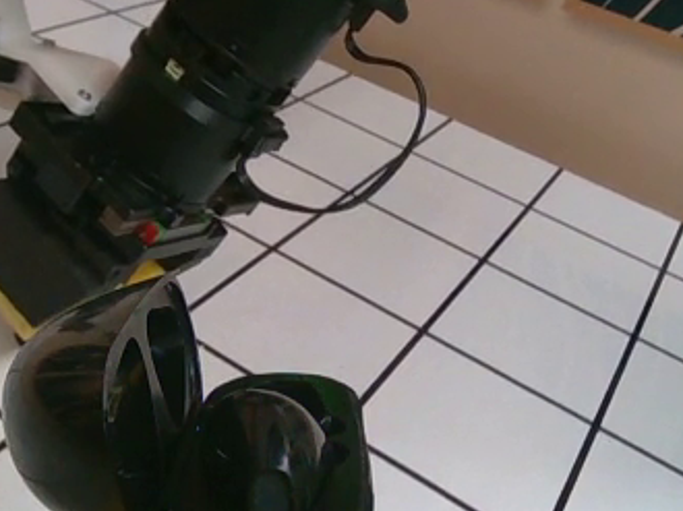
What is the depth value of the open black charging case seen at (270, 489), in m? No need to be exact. Depth: 0.08 m.
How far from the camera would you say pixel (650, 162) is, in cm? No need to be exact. It's 73 cm away.
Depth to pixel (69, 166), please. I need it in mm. Around 279 mm.
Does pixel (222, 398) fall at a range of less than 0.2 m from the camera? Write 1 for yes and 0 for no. 1
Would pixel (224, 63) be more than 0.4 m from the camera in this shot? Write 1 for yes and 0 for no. 0
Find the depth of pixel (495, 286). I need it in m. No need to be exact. It's 0.52 m away.
